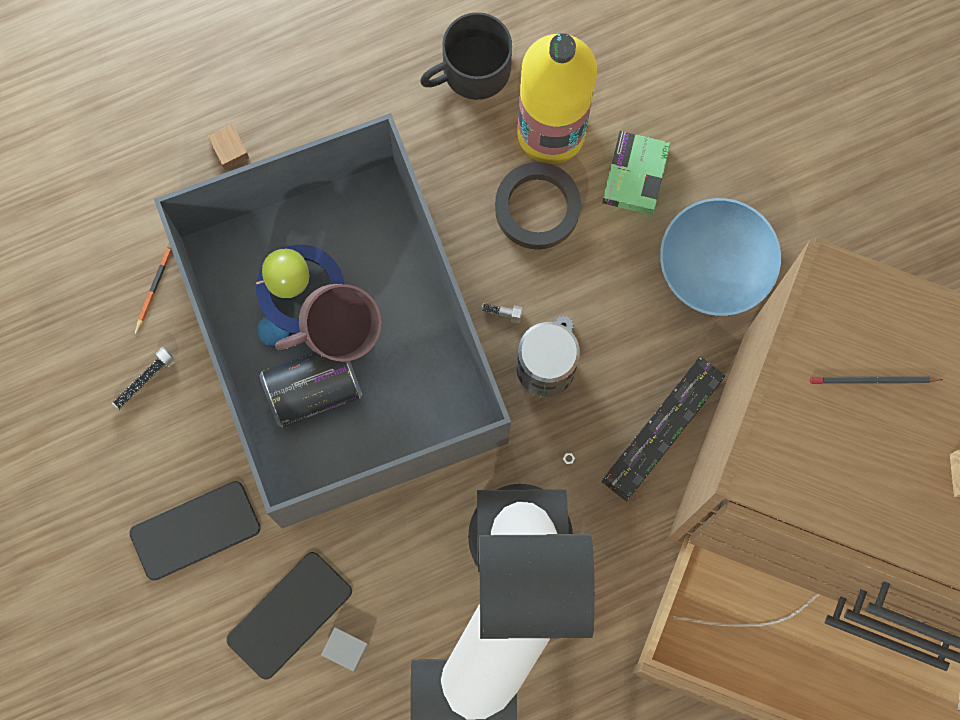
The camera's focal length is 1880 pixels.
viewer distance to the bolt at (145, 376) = 2.35 metres.
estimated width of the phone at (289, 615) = 0.07 metres.
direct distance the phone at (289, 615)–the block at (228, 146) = 0.60 metres.
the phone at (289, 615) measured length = 0.15 metres.
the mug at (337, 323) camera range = 2.29 metres.
